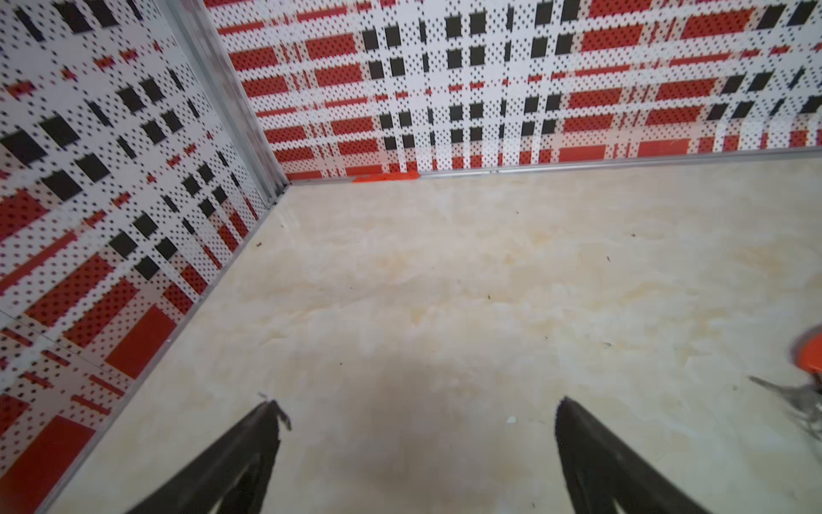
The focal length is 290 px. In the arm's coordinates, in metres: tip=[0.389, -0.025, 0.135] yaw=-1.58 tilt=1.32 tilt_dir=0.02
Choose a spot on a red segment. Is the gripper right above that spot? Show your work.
Red segment: pixel (129, 357)
Going straight down, the gripper lands at: (440, 509)
Error right in the picture ~ -0.331 m
Error up in the picture ~ 0.137 m
Picture right, in the arm's axes = (cos(yaw), sin(yaw)) = (cos(-1.58), sin(-1.58)) = (-0.009, -1.000)
Picture up, in the arm's axes = (-sin(yaw), cos(yaw)) = (1.000, -0.009)
Move = error right * picture right + error up * picture up = -0.331 * (-0.009, -1.000) + 0.137 * (1.000, -0.009) = (0.140, 0.330) m
Target = tip + move = (0.389, -0.025) + (0.140, 0.330) = (0.529, 0.305) m
Length of the move = sqrt(0.140**2 + 0.330**2) = 0.358 m
Lined up (within 0.02 m)? 0.358 >= 0.02, so no
